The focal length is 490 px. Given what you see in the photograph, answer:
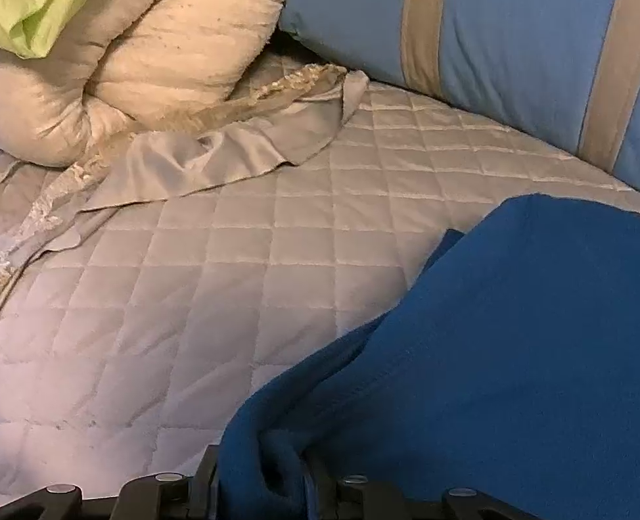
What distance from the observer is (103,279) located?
0.33 meters

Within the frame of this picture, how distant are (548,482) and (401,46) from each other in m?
0.47

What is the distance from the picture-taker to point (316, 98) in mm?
515

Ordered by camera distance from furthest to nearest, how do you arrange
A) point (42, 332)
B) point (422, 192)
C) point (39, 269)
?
point (422, 192) → point (39, 269) → point (42, 332)

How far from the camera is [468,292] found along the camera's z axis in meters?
0.20

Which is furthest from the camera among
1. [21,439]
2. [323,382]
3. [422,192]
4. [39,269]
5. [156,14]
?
[156,14]

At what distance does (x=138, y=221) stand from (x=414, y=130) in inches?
10.95

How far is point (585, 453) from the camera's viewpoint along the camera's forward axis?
0.13 metres

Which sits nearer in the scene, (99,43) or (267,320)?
(267,320)

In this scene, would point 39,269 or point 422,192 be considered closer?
point 39,269

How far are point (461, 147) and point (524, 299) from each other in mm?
278

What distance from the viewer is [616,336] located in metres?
0.17

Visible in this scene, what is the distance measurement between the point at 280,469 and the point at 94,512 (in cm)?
4.7

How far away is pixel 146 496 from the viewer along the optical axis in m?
0.08

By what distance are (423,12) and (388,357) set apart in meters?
0.41

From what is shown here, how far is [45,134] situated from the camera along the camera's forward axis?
419mm

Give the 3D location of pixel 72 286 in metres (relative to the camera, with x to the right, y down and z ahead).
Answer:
(-0.176, 0.015, 0.324)

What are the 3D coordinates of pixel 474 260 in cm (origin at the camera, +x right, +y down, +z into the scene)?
(7.2, -0.2, 22.4)

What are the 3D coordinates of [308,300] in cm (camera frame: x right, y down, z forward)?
(-0.7, 2.4, 30.2)

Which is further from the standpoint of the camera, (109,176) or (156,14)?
(156,14)

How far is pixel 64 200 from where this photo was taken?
15.83 inches

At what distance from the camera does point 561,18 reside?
1.208 feet

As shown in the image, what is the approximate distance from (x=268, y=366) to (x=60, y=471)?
127mm
